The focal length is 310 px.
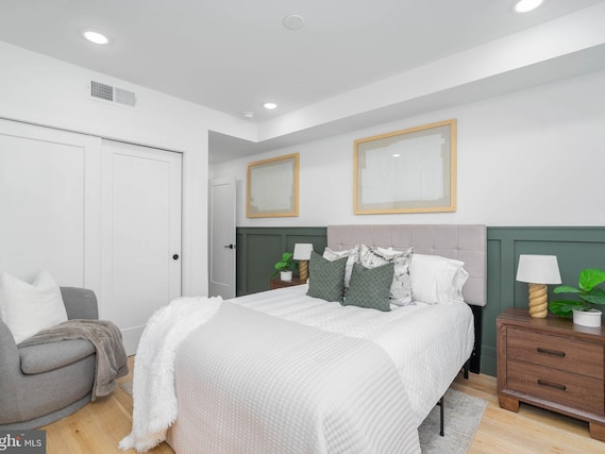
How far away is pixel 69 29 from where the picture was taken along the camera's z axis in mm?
2270

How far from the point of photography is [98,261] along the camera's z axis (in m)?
2.96

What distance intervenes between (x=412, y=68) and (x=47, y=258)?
3.53m

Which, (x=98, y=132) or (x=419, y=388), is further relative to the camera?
(x=98, y=132)

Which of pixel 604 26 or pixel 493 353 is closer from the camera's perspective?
pixel 604 26

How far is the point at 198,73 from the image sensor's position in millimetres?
2863

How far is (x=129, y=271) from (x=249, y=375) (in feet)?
8.01

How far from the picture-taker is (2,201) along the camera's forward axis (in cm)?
246

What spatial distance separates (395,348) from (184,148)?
304 centimetres

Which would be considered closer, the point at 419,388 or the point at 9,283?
the point at 419,388

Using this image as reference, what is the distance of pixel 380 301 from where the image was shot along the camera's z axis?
2210 mm

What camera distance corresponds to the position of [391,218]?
3225 millimetres

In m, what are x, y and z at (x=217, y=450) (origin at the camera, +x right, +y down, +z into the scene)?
(-0.38, 0.99, 1.38)

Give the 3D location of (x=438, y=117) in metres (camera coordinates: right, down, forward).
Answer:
(1.30, -1.05, 2.89)

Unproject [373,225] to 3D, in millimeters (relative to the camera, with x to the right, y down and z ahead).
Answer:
(751, -10, 3199)

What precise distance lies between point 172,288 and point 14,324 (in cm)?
147

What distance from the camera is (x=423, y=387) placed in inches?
62.2

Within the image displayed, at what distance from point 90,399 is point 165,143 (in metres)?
2.39

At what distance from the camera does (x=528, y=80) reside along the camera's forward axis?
2300mm

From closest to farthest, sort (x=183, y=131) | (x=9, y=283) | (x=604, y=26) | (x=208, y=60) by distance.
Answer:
(x=604, y=26), (x=9, y=283), (x=208, y=60), (x=183, y=131)

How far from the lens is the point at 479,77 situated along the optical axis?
2305mm

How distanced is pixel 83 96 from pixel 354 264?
9.25ft

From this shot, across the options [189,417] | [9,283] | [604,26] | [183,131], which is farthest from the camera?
[183,131]
